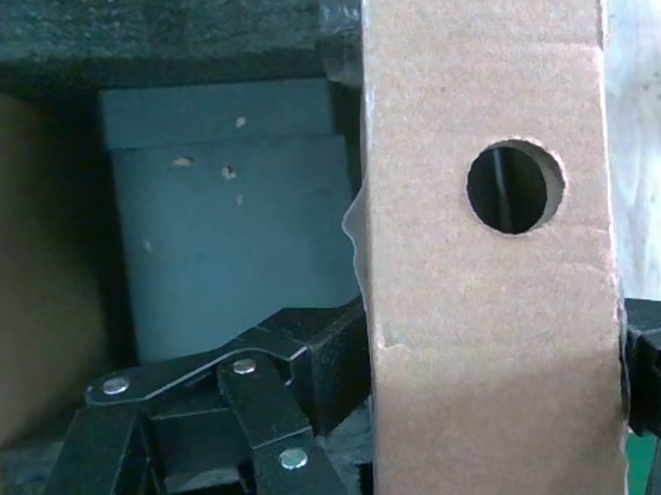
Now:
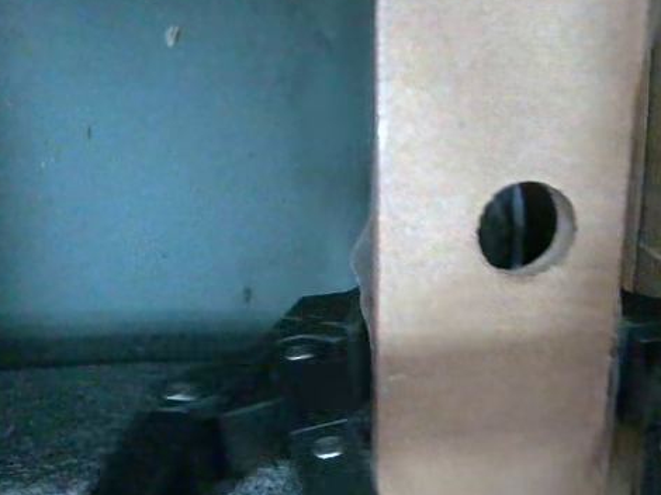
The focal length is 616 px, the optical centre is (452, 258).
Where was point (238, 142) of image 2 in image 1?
[279, 251]
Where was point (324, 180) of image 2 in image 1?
[329, 267]
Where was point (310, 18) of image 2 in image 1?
[313, 180]
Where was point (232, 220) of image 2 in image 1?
[279, 294]
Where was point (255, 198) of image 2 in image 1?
[291, 281]
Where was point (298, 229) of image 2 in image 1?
[317, 296]
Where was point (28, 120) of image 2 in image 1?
[169, 251]
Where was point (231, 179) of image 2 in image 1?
[277, 271]
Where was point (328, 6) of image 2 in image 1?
[322, 172]
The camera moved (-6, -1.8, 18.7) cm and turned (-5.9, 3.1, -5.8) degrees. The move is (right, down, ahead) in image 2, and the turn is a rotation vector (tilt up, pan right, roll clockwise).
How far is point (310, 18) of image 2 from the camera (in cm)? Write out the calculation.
Match in image 1: (313, 180)
Lens distortion: small
With the camera's turn undone = (313, 180) rotated by (5.9, -3.1, 5.8) degrees = (287, 97)
Parallax in y = 97 − 18 = 79 px
Pixels from centre = 97 − 258 = -161 px
Depth = (focal length × move down − pixels from centre × move ahead) / parallax = (616 × (-1.8) − (-161) × 18.7) / 79 = (-1108.8 − (-3010.7)) / 79 = 1901.9 / 79 = 24.1 cm
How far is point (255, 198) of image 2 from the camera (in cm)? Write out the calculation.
Match in image 1: (291, 281)
Lens distortion: small
With the camera's turn undone = (291, 281) rotated by (5.9, -3.1, 5.8) degrees = (256, 199)
Parallax in x = 256 − 255 = 1 px, too small to triangulate
Estimated depth ≈ 25.5 cm
